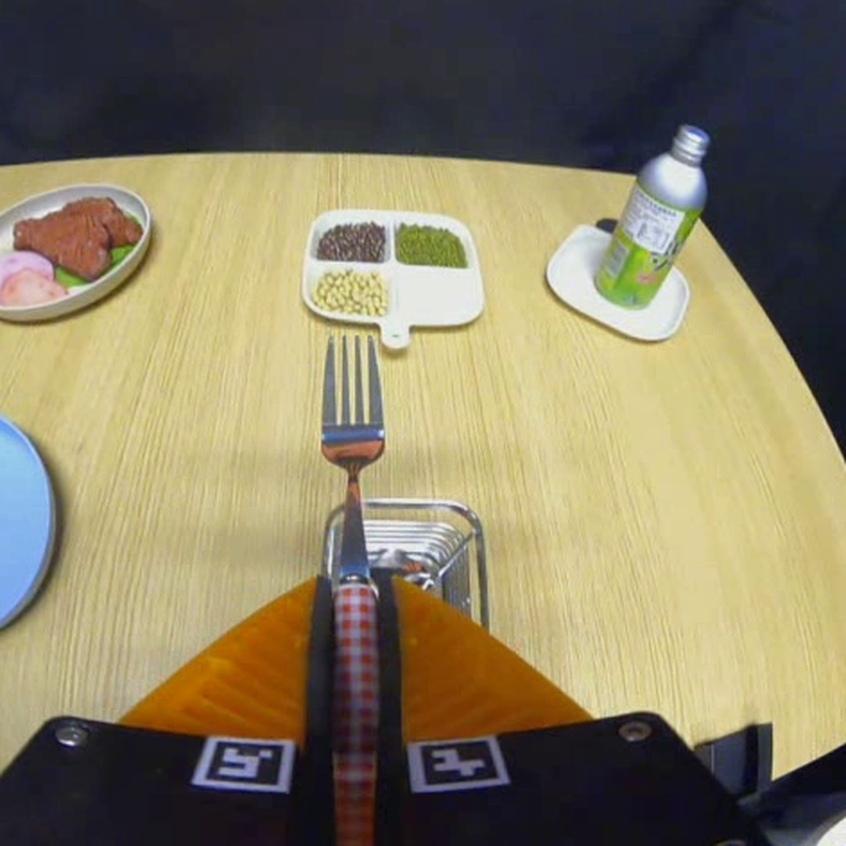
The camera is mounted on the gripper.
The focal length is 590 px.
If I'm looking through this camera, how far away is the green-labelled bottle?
Its depth is about 393mm.
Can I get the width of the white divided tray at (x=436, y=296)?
That'd be about 157mm.
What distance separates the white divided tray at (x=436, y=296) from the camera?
About 492mm from the camera.
